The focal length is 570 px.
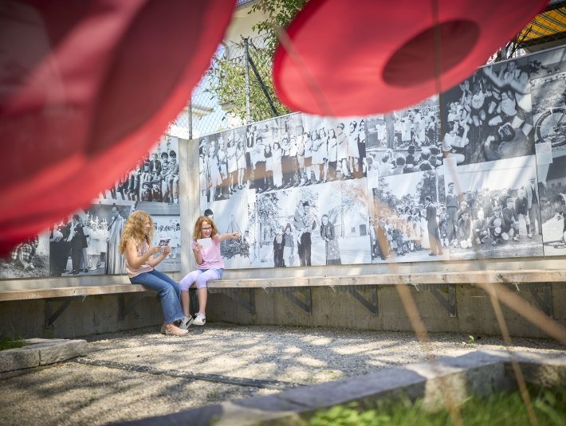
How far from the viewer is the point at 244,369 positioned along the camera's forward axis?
431 centimetres

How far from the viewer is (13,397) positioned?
368 centimetres

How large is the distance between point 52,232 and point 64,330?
3.83ft

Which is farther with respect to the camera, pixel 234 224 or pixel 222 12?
pixel 234 224

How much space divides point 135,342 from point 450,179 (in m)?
3.72

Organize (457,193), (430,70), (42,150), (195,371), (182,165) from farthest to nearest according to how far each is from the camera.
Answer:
(182,165)
(457,193)
(195,371)
(430,70)
(42,150)

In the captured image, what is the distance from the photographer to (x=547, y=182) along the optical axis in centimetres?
514

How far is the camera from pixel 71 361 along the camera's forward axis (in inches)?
194

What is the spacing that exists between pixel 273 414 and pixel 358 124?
5.17 meters

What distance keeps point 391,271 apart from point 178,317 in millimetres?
2505

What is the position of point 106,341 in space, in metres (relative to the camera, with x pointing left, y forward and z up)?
(1.97, 6.32, -1.43)

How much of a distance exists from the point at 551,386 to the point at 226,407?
4.46 ft

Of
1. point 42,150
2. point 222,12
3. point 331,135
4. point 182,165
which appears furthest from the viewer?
point 182,165

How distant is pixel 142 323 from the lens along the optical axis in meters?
7.56

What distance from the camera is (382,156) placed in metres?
6.25

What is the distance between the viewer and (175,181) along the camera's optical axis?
26.3ft

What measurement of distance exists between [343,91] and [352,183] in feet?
13.5

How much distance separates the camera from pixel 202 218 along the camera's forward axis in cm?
718

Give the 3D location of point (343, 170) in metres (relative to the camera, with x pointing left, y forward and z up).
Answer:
(-0.70, 6.57, 0.50)

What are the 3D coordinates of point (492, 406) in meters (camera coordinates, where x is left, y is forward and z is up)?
(-0.77, 2.08, -0.71)

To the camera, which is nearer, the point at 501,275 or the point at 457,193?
the point at 501,275

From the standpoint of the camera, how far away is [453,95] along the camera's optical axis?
19.0 feet
